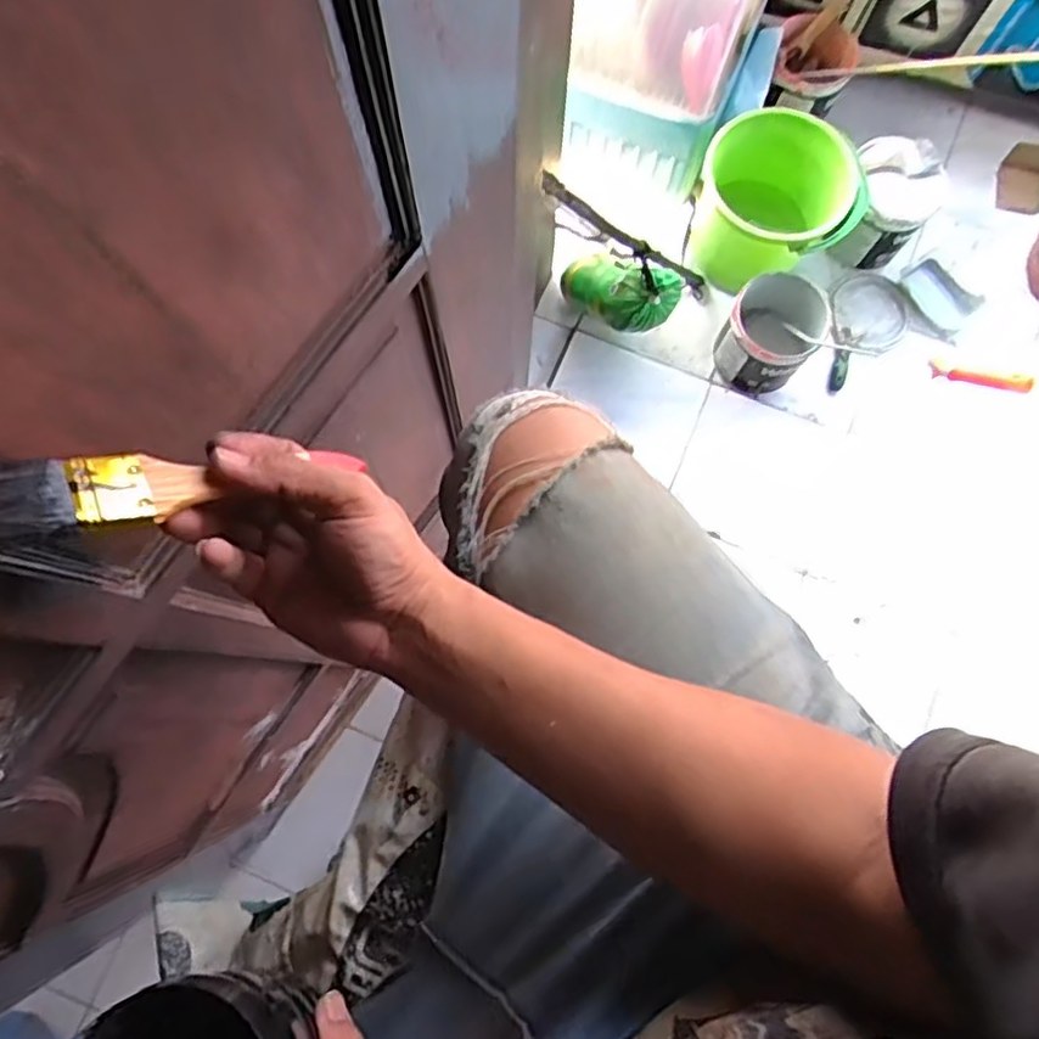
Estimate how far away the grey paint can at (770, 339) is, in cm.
155.0
